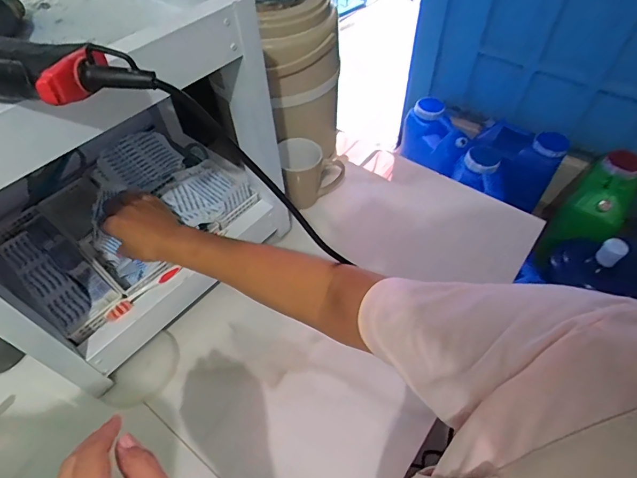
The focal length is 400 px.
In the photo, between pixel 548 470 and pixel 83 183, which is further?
pixel 83 183

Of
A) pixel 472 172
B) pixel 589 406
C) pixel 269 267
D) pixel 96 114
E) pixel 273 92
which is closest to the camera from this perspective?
pixel 589 406

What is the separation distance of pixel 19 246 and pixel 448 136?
158.6 centimetres

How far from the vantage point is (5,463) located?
494mm

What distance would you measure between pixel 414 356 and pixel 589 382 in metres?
0.12

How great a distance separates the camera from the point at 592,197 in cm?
151.1

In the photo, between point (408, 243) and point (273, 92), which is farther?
point (408, 243)

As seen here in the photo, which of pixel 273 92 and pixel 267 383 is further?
pixel 273 92

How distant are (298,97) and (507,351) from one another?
521mm

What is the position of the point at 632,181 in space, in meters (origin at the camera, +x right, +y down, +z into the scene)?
(1.311, -0.240, 1.679)

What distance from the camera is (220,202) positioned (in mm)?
576

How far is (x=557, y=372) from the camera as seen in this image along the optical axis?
20.6 cm

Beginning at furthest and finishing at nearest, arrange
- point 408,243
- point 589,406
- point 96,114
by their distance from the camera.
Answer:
point 408,243
point 96,114
point 589,406

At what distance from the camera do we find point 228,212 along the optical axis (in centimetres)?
56.7

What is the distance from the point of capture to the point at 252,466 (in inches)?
18.35

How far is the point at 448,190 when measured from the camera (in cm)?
73.5

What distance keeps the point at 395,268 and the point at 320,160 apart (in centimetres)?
24.4

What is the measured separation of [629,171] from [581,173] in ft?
0.65

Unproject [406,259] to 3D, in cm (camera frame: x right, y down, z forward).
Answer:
(16.1, 3.6, 73.2)

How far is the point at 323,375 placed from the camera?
53.3 cm

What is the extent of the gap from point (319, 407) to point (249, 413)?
87mm

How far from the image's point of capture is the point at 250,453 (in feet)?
1.56

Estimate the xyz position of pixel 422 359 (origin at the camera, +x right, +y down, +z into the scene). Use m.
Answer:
(0.076, 0.087, 0.292)
